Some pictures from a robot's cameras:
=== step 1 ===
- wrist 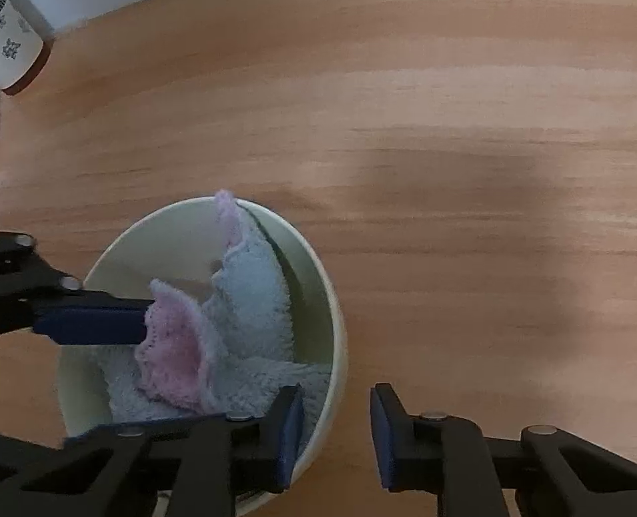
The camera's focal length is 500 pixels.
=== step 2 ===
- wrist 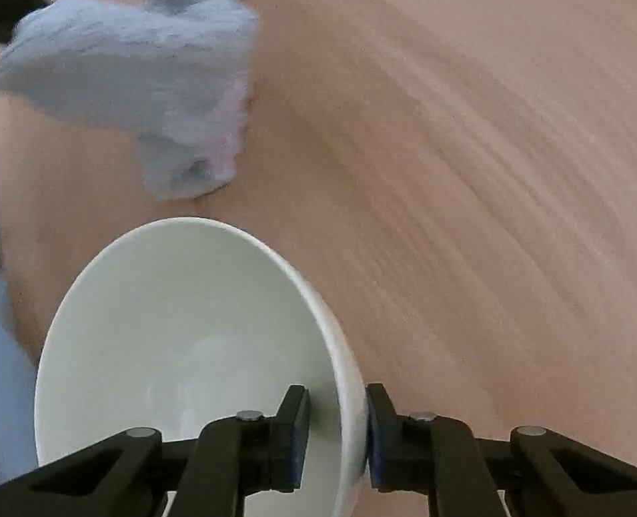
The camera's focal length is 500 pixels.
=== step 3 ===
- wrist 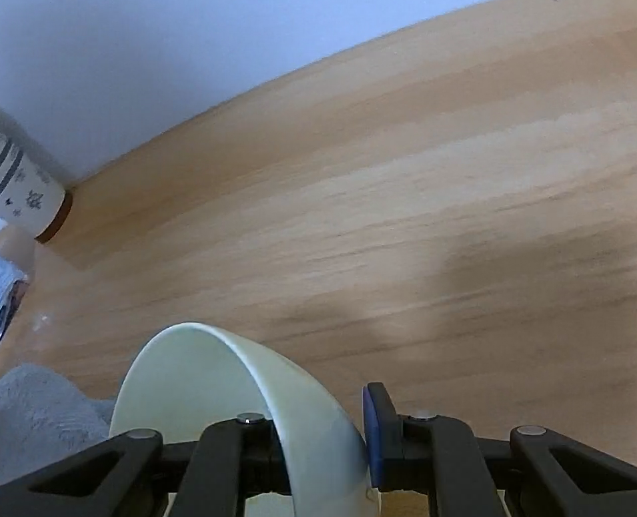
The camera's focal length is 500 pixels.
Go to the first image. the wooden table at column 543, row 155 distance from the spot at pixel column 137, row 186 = 23.0cm
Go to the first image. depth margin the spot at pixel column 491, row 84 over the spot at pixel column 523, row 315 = 4.7cm
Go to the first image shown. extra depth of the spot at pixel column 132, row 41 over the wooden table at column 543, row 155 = 14.7cm
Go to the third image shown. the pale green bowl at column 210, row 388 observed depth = 16.6cm
